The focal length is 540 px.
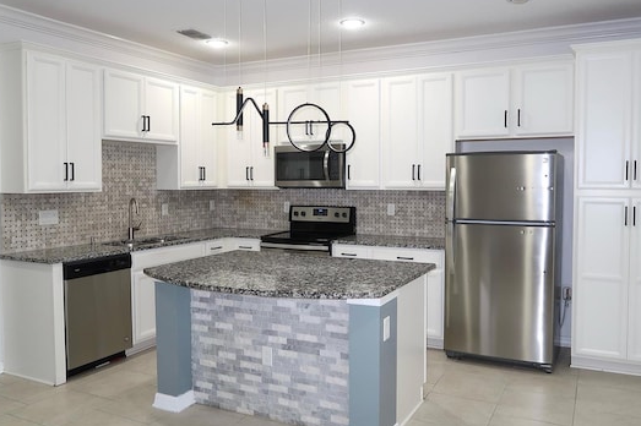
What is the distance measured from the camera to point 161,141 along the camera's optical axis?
16.1 feet

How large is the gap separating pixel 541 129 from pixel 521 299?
4.47 ft

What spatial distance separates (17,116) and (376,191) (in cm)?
308

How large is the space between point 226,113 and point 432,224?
243 centimetres

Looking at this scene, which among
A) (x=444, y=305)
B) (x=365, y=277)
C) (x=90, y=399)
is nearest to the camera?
(x=365, y=277)

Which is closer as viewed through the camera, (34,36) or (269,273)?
(269,273)

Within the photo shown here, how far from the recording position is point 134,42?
4878 millimetres

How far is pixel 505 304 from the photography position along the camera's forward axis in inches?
158

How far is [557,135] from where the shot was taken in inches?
164

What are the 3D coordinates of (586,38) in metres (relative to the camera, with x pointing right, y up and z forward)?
(2.16, 1.42, 4.27)

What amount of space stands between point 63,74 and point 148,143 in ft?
3.54

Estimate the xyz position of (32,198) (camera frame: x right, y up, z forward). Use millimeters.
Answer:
(-2229, 111, 4227)

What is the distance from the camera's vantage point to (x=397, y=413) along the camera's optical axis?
303cm

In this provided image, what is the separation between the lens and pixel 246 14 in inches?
161

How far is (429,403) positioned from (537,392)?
2.57ft

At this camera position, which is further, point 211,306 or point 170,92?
point 170,92

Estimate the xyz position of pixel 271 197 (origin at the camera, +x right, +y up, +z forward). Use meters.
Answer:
(-0.53, 0.17, 5.88)

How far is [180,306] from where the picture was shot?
334 centimetres

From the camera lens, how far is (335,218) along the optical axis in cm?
541

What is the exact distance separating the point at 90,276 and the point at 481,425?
288cm

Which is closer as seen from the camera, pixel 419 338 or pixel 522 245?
pixel 419 338

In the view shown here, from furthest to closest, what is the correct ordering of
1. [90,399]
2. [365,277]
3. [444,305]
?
[444,305] > [90,399] > [365,277]

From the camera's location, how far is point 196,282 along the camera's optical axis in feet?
9.16
